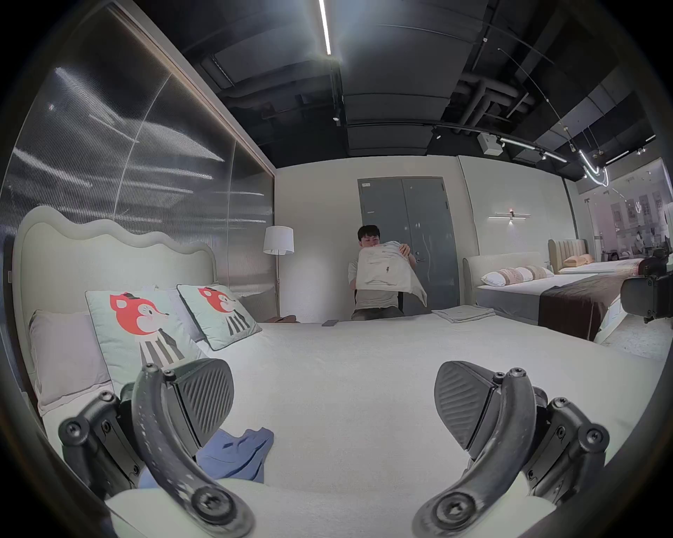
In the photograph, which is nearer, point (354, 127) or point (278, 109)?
point (354, 127)

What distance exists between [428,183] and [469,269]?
150.3cm

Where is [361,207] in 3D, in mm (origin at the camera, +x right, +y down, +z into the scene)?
(367, -919, 2887)

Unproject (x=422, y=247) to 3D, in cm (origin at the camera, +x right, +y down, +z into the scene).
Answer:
(127.1, -31.0, 278.4)

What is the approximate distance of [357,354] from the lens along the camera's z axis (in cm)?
70.2

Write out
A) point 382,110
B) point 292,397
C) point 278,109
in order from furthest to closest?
point 278,109, point 382,110, point 292,397

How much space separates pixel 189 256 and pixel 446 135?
4.264m

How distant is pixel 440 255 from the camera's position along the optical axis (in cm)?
275.5

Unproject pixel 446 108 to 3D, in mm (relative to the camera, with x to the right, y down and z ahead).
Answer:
(1949, -2854, 2418)

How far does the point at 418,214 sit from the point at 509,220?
181.4 centimetres

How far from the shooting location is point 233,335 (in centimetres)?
88.6

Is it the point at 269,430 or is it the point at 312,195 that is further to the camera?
the point at 312,195

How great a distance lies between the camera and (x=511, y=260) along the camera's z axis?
238.7 centimetres

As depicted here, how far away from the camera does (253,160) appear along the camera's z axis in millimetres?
2356

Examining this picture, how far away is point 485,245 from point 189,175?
388.8cm

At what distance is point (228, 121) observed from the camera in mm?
1577

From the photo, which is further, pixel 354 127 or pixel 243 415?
pixel 354 127

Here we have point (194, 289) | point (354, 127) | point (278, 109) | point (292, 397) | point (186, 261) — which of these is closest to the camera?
point (292, 397)

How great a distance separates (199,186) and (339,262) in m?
2.027

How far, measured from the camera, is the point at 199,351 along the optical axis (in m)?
0.604

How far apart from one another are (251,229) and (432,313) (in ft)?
7.078

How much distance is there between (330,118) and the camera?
2894mm

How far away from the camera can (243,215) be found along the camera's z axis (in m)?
2.116
